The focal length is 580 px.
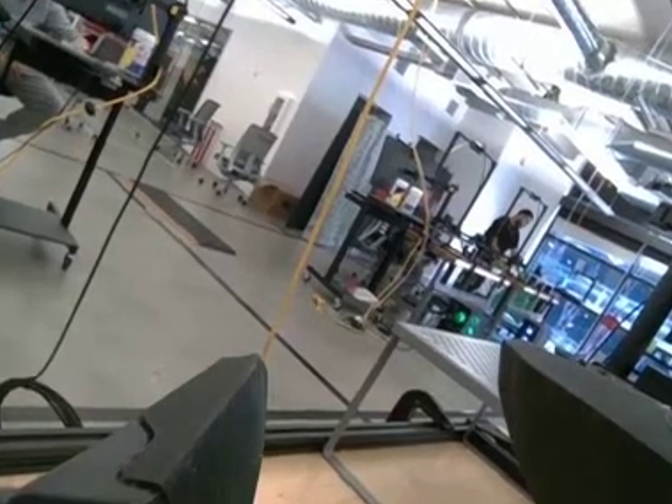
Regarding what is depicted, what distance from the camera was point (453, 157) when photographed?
506.9 cm

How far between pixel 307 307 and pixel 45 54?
97.41 inches

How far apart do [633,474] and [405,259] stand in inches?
180.76

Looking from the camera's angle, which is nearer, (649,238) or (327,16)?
(649,238)

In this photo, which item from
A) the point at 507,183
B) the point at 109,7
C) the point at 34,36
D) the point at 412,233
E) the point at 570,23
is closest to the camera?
the point at 34,36

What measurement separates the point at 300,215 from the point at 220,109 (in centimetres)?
125.6

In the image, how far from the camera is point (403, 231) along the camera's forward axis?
4.557 meters

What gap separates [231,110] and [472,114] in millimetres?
2223

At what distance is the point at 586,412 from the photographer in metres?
0.076

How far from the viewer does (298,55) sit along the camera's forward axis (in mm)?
5376

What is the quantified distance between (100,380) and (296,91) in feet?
12.888

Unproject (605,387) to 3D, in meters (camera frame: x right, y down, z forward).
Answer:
(0.039, 0.020, 0.083)

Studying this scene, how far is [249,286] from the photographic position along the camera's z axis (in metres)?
3.974

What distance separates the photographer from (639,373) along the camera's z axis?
112.4cm

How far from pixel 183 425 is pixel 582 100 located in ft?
17.558

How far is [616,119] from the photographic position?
481.1 centimetres

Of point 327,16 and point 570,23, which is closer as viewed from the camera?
point 570,23

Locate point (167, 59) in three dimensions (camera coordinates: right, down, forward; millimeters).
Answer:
(-746, -850, 2531)

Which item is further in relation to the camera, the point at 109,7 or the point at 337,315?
the point at 337,315

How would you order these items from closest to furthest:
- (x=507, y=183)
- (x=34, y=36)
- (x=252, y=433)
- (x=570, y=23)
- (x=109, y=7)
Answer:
(x=252, y=433) < (x=34, y=36) < (x=109, y=7) < (x=570, y=23) < (x=507, y=183)

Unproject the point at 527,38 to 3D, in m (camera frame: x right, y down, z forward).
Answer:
(1.515, -1.692, 4.582)

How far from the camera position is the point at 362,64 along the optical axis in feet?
17.777

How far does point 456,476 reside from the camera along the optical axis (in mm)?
676
